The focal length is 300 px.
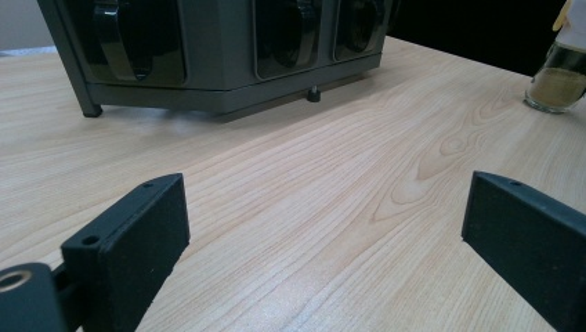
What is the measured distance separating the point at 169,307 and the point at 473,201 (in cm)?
15.1

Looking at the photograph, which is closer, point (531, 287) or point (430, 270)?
point (531, 287)

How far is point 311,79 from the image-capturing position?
37.6cm

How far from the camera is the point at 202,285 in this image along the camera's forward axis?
0.168 meters

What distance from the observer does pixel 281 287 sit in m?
0.173

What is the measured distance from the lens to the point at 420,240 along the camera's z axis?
213 mm

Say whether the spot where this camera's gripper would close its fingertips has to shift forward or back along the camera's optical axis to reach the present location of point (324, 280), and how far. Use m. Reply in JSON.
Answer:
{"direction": "forward", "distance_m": 0.066}

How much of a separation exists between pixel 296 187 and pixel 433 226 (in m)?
0.109

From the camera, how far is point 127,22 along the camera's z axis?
233 mm

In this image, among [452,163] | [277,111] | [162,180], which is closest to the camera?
[162,180]

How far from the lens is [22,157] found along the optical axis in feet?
0.812

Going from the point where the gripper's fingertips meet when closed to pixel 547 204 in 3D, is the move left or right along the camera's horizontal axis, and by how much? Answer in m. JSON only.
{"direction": "right", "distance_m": 0.053}

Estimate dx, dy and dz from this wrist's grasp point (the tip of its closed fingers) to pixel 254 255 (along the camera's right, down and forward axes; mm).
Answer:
(-34, 48, 76)

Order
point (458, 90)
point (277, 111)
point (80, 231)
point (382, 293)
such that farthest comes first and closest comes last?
point (458, 90) → point (277, 111) → point (382, 293) → point (80, 231)

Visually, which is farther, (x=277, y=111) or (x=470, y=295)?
(x=277, y=111)

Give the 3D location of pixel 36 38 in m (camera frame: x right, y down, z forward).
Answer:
(-1.067, -0.536, 1.242)

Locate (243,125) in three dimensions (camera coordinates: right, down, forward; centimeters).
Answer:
(-5.3, -4.5, 32.8)

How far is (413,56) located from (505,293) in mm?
580

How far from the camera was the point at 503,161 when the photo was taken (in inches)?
12.21

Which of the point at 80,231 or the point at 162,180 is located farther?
the point at 162,180

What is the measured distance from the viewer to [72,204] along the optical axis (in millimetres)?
210

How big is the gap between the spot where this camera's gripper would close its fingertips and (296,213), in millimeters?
113

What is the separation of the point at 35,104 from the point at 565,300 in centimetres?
43.6

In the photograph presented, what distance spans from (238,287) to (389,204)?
0.444 feet

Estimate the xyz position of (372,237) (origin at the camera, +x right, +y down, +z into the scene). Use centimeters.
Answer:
(5.6, 5.0, 21.1)

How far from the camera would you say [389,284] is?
0.181m

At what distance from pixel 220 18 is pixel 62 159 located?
17.8cm
